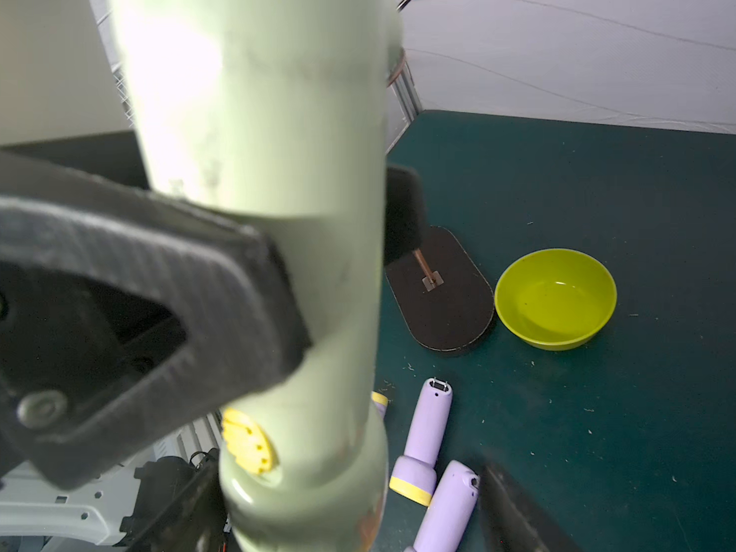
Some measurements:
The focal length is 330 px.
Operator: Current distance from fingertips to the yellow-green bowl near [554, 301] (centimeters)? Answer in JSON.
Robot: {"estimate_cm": 39.1}
